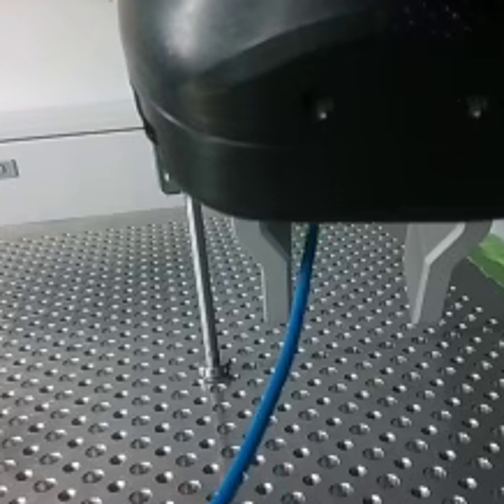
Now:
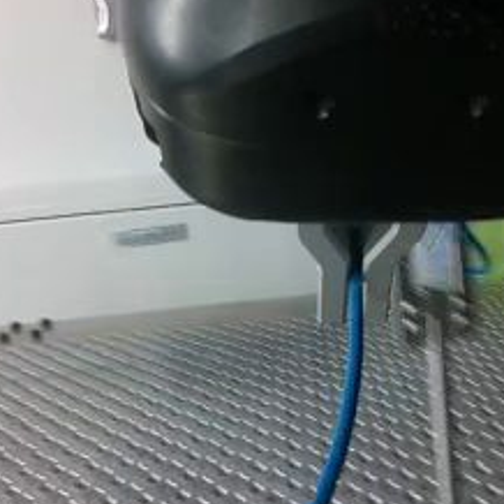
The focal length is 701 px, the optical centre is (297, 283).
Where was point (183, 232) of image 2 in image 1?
[14, 169]
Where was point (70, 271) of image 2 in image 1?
out of view
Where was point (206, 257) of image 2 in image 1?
[39, 195]
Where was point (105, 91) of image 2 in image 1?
out of view
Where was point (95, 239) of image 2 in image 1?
out of view
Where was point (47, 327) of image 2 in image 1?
out of view
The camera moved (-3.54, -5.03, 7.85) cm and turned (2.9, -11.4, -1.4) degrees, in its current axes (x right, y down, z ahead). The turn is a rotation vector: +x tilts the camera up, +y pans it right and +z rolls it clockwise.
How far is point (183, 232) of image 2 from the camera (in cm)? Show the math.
Match in image 1: (14, 169)
Lens distortion: small
Without the rotation = (14, 169) rotated by (-2.9, 11.4, 1.4) degrees = (170, 206)
Parallax in y = 206 − 232 = -26 px
Pixels from centre = 206 − 283 = -77 px
Depth = (focal length × move down − pixels from centre × move ahead) / parallax = (701 × (-5.03) − (-77) × 7.85) / (-26) = (-3526.03 − (-604.45)) / (-26) = -2921.58 / (-26) = 112.4 cm
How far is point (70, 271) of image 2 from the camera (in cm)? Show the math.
Match in image 1: out of view, so can't triangulate
Estimated depth ≈ 114.8 cm
